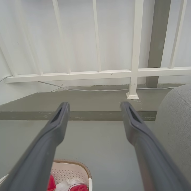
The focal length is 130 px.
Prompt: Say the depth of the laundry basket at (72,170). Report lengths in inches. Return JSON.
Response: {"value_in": 16.8}

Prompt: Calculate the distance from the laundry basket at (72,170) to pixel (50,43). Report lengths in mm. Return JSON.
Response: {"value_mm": 837}

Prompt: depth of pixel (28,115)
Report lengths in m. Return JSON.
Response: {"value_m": 0.808}

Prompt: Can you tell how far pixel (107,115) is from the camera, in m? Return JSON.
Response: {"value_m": 0.748}

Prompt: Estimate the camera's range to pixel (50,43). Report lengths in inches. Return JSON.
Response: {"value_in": 36.3}

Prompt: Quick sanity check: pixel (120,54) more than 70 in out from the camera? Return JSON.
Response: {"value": false}

